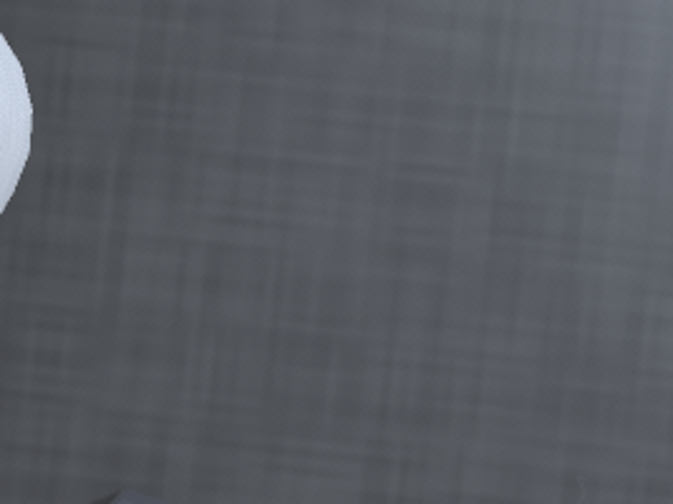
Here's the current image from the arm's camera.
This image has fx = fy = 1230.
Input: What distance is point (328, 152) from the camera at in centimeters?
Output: 23.9
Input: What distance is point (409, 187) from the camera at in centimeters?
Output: 24.1
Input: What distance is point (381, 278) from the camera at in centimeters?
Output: 24.1
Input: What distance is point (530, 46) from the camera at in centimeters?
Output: 24.2
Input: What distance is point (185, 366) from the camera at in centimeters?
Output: 23.8
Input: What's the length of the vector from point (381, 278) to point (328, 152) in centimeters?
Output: 2.6
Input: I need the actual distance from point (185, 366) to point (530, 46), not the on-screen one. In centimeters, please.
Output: 9.1
